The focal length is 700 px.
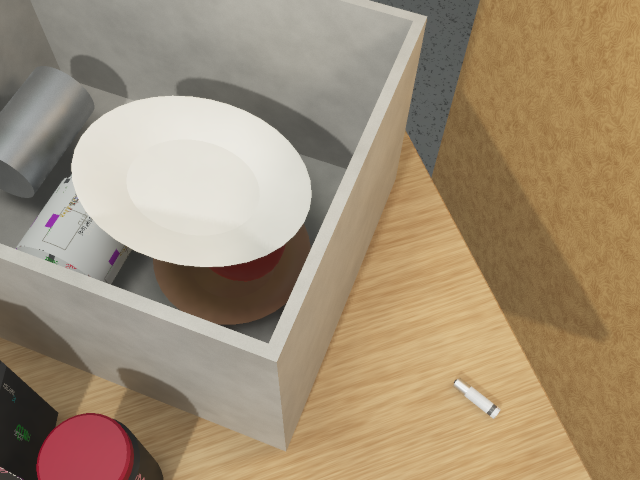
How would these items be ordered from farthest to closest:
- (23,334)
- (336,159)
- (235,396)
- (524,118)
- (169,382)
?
(524,118) > (336,159) > (23,334) > (169,382) > (235,396)

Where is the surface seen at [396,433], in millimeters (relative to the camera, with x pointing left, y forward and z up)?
(-66, 597, -166)

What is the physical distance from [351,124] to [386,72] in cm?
8.6

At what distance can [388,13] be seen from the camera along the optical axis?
538 mm

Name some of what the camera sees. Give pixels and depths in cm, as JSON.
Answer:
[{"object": "battery", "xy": [476, 397], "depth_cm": 60.3}]

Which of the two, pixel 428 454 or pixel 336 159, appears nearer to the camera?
pixel 428 454

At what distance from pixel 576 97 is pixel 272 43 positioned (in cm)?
44.8

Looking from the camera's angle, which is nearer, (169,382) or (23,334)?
(169,382)

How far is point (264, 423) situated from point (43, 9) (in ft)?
1.53

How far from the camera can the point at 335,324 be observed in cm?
63.1

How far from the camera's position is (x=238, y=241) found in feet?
1.73

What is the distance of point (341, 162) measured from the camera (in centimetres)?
72.4

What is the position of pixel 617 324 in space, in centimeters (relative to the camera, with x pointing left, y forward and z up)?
(-40.0, 93.6, -11.4)

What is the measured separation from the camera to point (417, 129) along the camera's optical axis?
1723 millimetres

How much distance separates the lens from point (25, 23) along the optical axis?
0.69 metres

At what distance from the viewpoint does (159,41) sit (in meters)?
0.67

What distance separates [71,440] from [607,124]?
0.68 metres

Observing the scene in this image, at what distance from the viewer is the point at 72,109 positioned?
0.66 metres
